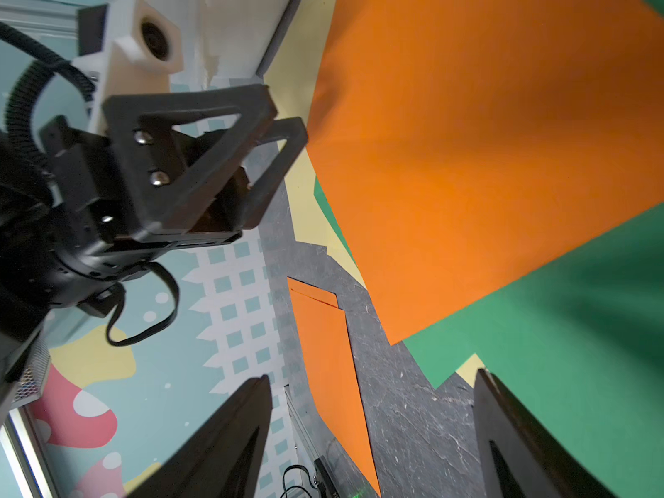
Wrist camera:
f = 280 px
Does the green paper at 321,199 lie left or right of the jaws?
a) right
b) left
b
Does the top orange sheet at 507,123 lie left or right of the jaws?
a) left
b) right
b
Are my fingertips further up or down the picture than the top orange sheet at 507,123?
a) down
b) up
a
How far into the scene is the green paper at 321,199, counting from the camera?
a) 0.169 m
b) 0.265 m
b
